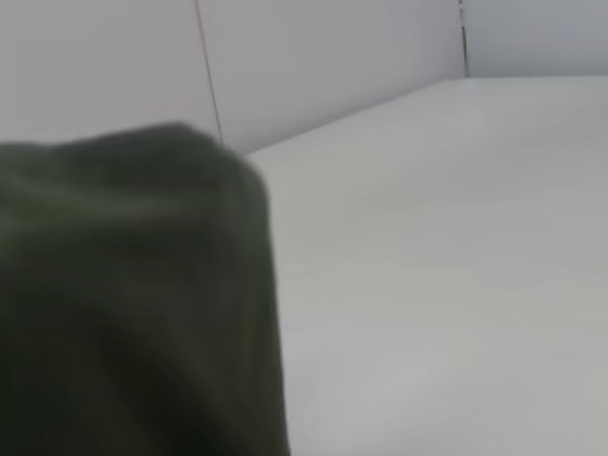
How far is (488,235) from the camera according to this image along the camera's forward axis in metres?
0.700

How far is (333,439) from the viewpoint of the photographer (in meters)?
0.459

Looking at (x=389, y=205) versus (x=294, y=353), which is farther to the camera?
(x=389, y=205)

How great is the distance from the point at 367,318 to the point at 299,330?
0.040 meters

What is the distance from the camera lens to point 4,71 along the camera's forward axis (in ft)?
2.939

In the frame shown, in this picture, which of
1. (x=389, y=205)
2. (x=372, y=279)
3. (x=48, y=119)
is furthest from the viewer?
(x=48, y=119)

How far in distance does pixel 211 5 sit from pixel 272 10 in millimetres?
79

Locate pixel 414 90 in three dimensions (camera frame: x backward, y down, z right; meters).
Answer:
(-1.242, -0.166, 0.132)

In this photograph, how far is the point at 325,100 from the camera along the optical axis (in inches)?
45.36

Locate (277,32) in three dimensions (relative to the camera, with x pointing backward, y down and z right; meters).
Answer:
(-1.095, -0.209, -0.028)

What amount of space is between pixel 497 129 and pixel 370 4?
0.850 feet

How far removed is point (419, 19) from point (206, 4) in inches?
12.05

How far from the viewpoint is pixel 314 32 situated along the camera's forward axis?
3.701ft

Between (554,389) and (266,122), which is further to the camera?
(266,122)

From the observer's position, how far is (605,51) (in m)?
1.130

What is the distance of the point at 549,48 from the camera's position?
3.868ft

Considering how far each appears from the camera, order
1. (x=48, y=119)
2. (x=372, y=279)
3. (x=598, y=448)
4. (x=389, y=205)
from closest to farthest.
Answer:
1. (x=598, y=448)
2. (x=372, y=279)
3. (x=389, y=205)
4. (x=48, y=119)

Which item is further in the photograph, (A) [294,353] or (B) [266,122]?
(B) [266,122]

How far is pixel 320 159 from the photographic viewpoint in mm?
1000

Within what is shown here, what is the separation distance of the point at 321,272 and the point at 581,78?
23.02 inches

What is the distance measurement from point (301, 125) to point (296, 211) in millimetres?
318

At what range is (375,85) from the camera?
1.199 meters

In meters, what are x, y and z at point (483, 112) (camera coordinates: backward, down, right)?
(-1.076, -0.120, 0.186)
